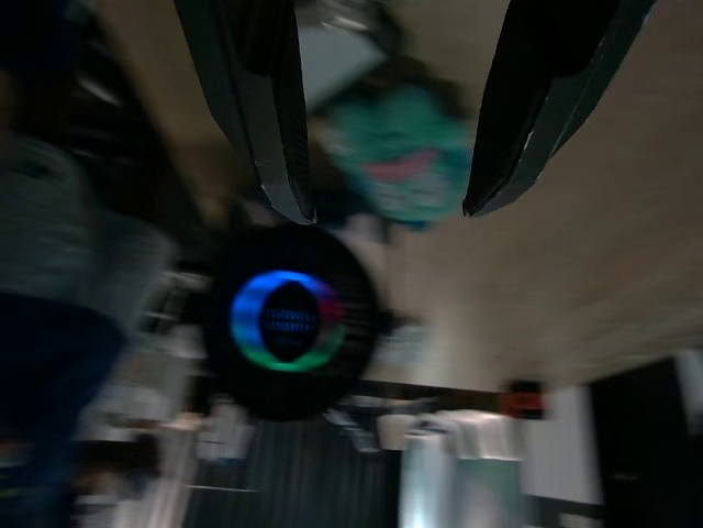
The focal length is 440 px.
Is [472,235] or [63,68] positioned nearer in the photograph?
[472,235]

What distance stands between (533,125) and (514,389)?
1.018 metres

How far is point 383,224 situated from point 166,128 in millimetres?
171

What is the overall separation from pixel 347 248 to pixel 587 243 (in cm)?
24.0

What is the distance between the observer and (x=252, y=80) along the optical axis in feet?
0.219

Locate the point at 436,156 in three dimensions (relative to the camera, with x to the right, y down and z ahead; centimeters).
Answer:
(4.9, -6.4, 24.4)

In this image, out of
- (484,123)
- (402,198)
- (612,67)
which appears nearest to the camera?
(612,67)

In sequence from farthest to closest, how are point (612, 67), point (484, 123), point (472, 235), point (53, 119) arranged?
1. point (53, 119)
2. point (472, 235)
3. point (484, 123)
4. point (612, 67)

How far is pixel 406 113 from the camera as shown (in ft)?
0.745

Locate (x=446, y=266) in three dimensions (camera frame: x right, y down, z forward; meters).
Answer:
(0.101, -0.006, 0.455)

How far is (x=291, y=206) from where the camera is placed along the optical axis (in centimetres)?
9.5

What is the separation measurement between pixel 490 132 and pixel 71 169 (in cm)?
96.8

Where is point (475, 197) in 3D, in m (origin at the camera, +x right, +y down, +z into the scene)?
(0.029, -0.017, 0.102)

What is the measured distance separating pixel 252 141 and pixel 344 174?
239mm

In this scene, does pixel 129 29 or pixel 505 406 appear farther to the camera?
pixel 505 406

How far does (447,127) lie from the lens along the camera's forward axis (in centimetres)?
23.6

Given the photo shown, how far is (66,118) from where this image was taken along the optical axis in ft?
2.861

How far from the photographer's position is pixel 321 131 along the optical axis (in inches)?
9.98

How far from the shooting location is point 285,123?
0.251ft

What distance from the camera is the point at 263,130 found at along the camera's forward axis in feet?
0.243

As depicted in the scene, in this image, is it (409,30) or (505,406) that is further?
(505,406)

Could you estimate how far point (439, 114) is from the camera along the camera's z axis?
9.15 inches

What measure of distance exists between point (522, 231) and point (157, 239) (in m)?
0.793
